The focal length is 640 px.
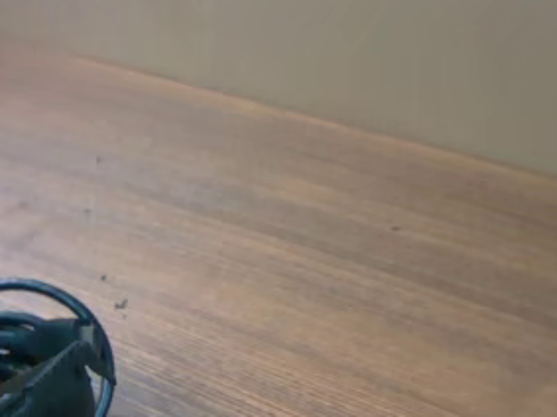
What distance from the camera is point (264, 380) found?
1.183ft

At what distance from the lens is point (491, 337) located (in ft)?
1.277

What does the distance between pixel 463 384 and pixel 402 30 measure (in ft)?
1.220

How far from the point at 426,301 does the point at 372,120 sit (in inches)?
11.39

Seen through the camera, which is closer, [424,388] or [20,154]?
[424,388]

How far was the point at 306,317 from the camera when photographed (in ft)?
1.327

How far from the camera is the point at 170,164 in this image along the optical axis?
1.915ft

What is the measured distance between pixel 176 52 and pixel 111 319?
0.428 meters

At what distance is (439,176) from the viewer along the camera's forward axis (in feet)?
1.910

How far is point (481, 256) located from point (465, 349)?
105mm

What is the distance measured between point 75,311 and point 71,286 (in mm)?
81

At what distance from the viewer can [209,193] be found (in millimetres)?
539

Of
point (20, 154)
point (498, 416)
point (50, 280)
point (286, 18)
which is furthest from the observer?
point (286, 18)

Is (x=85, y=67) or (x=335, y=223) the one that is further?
(x=85, y=67)

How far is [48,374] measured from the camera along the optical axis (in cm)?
9.3

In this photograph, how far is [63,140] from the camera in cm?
61.5

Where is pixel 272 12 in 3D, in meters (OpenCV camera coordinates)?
(-0.005, -0.205, 0.670)

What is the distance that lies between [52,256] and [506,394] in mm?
302

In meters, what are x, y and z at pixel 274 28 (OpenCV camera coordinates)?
(-0.002, -0.191, 0.677)

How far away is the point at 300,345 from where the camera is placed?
0.384 m

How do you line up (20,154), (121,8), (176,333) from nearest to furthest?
(176,333) < (20,154) < (121,8)

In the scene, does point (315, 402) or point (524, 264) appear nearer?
point (315, 402)

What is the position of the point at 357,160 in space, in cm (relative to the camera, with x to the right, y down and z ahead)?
(7.6, -4.6, 60.1)
